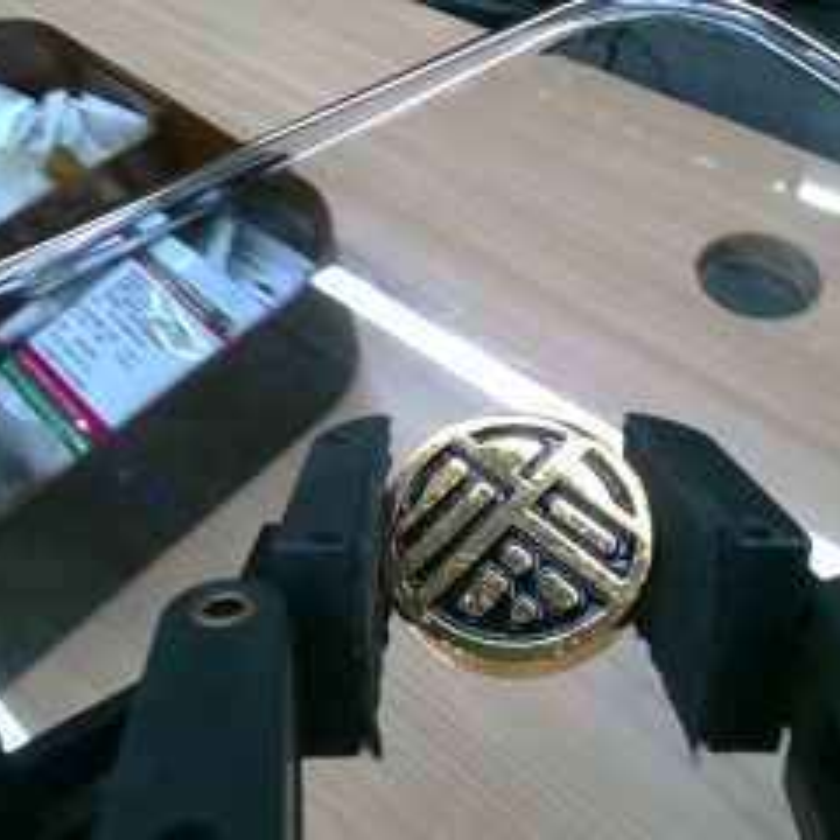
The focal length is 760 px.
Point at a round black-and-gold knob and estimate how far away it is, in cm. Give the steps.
Location: (516, 558)
Edge pixels: (516, 418), (516, 673)
Span in pixels = 673 - 418 = 255 px
True span: about 3.0 cm
Depth = focal length * true span / span in pixels = 760 * 3.0 / 255 = 8.9 cm
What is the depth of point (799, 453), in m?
0.27
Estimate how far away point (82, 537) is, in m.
0.22
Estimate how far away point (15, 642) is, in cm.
22.6
